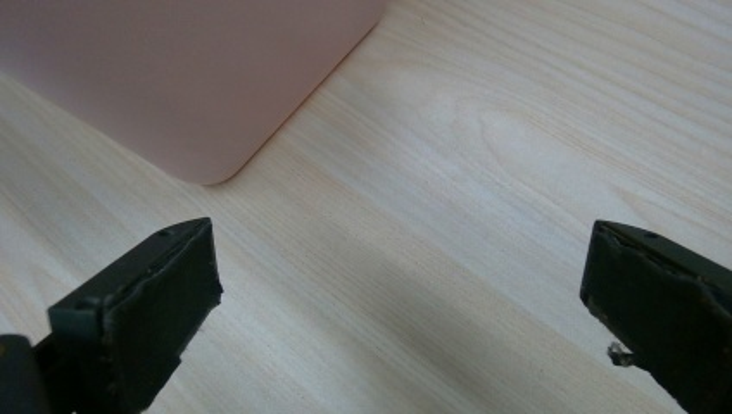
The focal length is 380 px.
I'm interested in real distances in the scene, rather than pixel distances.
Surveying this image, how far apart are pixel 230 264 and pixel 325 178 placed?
0.059 meters

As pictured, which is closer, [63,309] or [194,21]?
[63,309]

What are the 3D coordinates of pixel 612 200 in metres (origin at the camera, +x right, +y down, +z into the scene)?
(0.109, -0.003, 0.164)

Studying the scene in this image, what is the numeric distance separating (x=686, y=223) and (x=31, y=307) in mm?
296

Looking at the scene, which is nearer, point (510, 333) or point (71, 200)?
point (510, 333)

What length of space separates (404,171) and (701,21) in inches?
6.66

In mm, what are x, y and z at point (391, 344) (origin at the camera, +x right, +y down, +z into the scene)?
(11, 57, 155)

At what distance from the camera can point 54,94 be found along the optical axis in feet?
0.359

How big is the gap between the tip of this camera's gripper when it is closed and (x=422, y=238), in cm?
5.7

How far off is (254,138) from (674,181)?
0.625 ft

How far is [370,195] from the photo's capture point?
176 millimetres

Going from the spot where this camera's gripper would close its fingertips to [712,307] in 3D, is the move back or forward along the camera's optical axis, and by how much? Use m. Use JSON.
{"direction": "back", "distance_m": 0.053}

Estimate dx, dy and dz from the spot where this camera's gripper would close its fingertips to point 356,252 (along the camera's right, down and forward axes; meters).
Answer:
(-0.013, 0.012, 0.055)

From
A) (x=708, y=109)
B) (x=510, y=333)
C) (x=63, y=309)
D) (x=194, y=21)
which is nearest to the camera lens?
(x=63, y=309)

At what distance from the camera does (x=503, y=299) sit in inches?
6.15

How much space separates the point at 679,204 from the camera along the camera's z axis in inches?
6.35

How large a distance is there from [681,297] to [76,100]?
0.159 meters

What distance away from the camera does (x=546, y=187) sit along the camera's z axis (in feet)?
0.554

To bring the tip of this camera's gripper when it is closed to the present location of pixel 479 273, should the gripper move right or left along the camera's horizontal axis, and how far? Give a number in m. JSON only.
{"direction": "right", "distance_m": 0.040}

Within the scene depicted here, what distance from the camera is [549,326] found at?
151 mm

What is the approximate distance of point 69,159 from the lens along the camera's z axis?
0.197m

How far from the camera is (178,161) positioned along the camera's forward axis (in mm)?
156

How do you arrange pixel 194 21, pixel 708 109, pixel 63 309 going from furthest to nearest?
pixel 708 109 > pixel 194 21 > pixel 63 309

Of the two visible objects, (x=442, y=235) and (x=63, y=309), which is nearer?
(x=63, y=309)

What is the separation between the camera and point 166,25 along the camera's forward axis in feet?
0.364

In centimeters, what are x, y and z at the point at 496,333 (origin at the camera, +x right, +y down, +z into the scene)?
(5.4, 5.1, 15.2)

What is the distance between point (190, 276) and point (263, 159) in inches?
4.56
